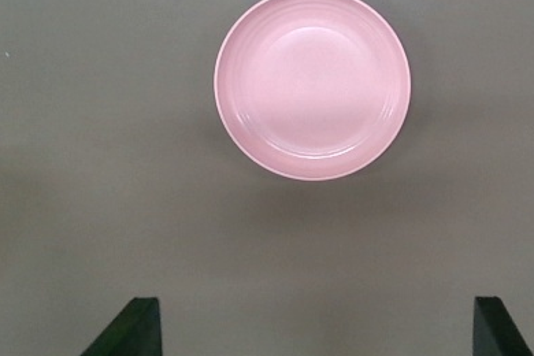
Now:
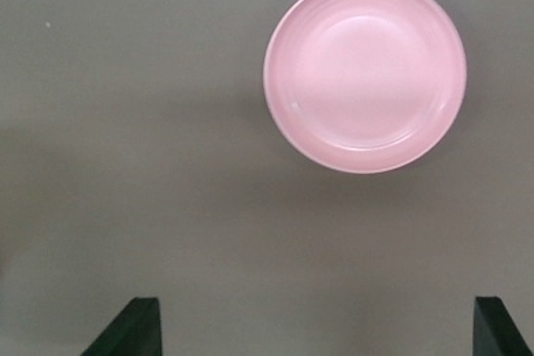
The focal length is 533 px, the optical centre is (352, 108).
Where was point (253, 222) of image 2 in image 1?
[218, 235]
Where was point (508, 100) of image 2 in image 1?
[459, 100]
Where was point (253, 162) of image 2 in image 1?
[214, 175]
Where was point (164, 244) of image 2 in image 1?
[134, 261]
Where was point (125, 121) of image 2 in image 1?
[87, 142]
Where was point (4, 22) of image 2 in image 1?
out of view
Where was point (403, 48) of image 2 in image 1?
[350, 56]
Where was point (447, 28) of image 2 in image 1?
[389, 33]
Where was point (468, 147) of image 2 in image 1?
[424, 149]
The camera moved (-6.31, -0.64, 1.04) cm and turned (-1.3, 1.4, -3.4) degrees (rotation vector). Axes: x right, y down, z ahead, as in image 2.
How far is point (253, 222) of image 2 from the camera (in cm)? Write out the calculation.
Same point in image 1: (218, 235)
Lens distortion: small
With the camera's turn undone = (218, 235) rotated by (1.3, -1.4, 3.4) degrees = (198, 215)
Shift in x = 198 - 253 = -55 px
Pixels from centre = 198 - 352 = -154 px
Depth = (focal length × move right - pixels from centre × move ahead) / shift = (533 × (-6.31) - (-154) × 1.04) / (-55) = (-3363.23 - (-160.16)) / (-55) = -3203.07 / (-55) = 58.2 cm
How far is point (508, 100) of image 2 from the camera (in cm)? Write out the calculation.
Same point in image 1: (459, 100)
Lens distortion: small
With the camera's turn undone = (459, 100) rotated by (1.3, -1.4, 3.4) degrees = (446, 94)
Shift in x = 446 - 508 = -62 px
Pixels from centre = 446 - 352 = 94 px
Depth = (focal length × move right - pixels from centre × move ahead) / shift = (533 × (-6.31) - 94 × 1.04) / (-62) = (-3363.23 - 97.76) / (-62) = -3460.99 / (-62) = 55.8 cm
